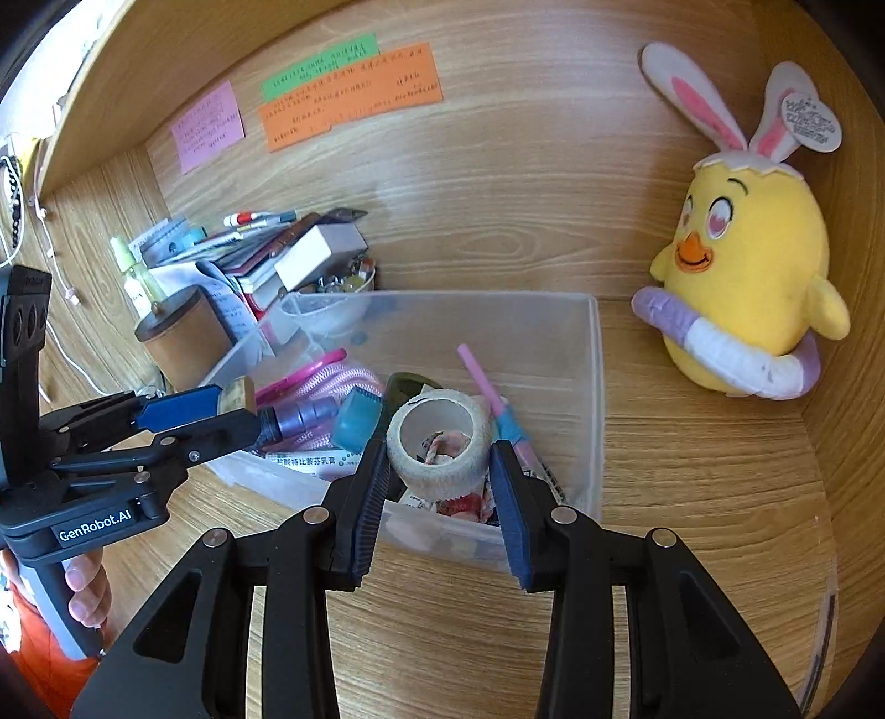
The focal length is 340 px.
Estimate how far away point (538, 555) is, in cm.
6.9
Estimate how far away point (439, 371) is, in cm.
28.4
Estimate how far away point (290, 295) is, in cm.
28.8
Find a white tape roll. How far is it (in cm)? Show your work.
Location: (437, 410)
Endpoints: (438, 390), (438, 500)
Apparent span = 500 - 390 = 110 px
Physical span: about 4.1 cm
Depth = focal length * physical span / apparent span = 340 * 4.1 / 110 = 12.7 cm
